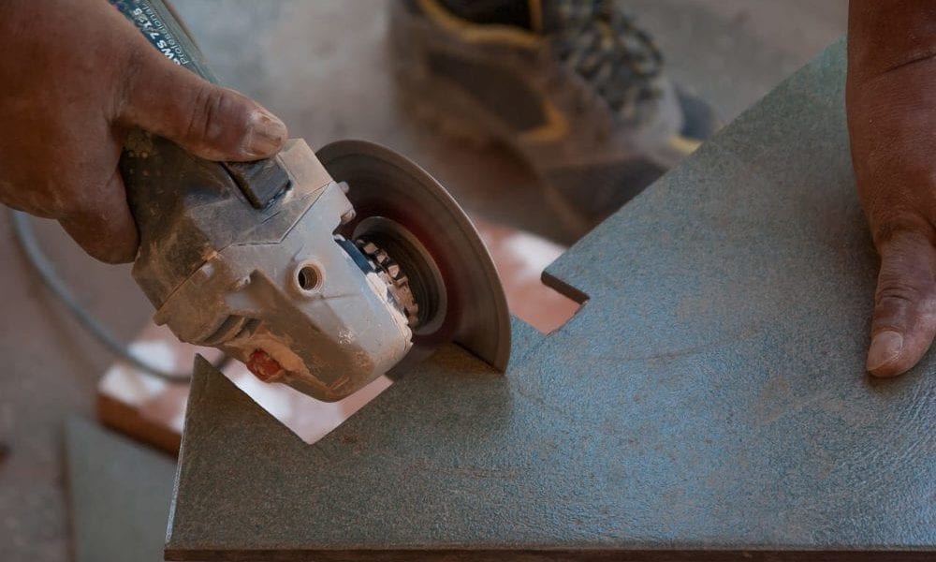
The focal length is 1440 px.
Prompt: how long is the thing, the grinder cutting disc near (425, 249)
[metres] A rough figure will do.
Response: Looks like 0.11 metres.

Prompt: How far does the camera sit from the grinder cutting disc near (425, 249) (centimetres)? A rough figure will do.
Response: 56 centimetres or so.

